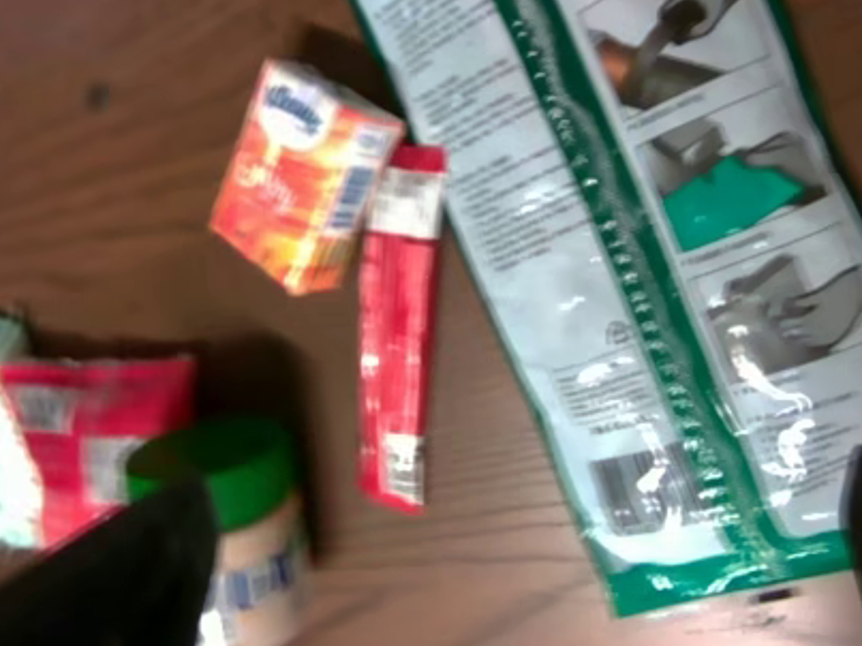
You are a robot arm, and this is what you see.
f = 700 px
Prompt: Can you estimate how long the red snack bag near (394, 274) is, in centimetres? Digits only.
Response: 15.1

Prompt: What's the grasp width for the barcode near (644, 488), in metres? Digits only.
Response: 0.035

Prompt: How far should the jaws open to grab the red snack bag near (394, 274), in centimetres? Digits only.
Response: 2.8

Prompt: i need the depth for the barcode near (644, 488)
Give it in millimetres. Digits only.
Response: 252

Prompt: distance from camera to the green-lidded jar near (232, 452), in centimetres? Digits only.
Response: 27.9

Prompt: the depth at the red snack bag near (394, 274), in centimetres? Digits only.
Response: 26.7

